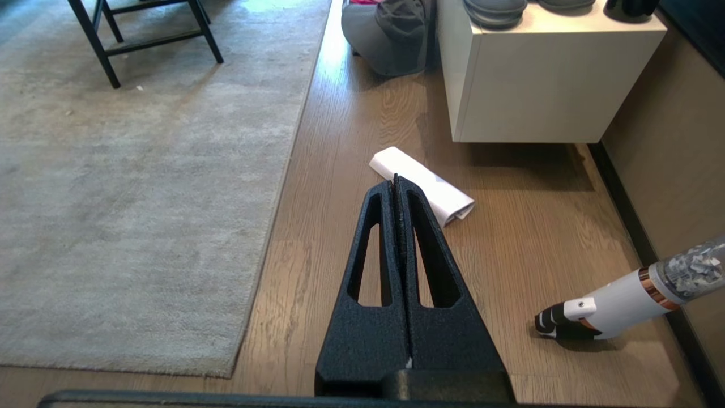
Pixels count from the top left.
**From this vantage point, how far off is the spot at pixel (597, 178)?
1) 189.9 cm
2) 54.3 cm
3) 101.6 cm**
3) 101.6 cm

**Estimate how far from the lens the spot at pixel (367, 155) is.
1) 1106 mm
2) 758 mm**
1) 1106 mm

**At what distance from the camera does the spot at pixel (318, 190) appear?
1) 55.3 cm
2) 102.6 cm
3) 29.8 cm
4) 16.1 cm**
2) 102.6 cm

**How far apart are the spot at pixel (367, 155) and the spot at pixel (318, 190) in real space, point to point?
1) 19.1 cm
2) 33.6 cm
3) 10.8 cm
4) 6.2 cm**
1) 19.1 cm

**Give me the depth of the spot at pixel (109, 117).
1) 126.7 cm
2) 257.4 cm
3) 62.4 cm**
1) 126.7 cm

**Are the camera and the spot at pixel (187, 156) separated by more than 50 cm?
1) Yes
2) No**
1) Yes

